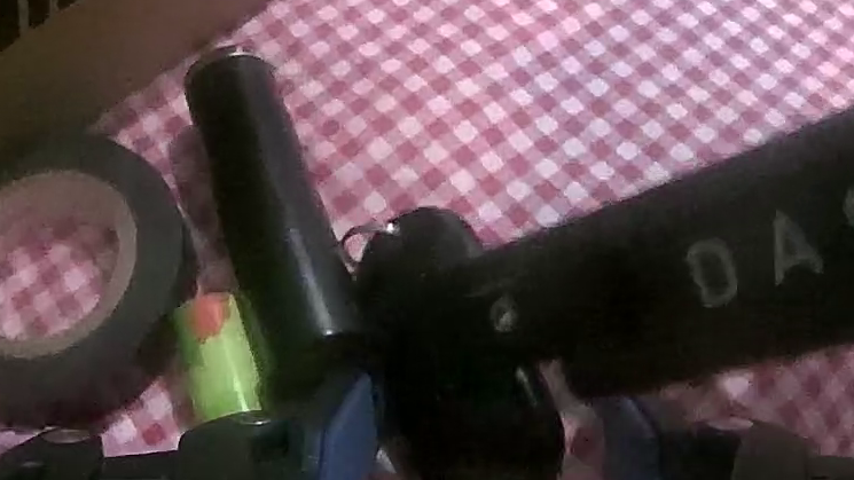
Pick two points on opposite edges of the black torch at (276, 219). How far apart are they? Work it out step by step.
Physical size ≈ 2.2 cm
Endpoints: (222, 237), (323, 205)
Size in the image = sqrt((323 - 222)^2 + (237 - 205)^2) = 106 px
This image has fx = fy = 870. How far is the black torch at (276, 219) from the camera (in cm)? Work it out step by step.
Depth = focal length * physical size / size in the image = 870 * 2.2 / 106 = 18.1 cm
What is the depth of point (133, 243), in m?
0.17
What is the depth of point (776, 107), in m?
0.22
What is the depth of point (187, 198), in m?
0.19
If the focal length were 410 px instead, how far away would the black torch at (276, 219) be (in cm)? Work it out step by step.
Depth = focal length * physical size / size in the image = 410 * 2.2 / 106 = 8.5 cm
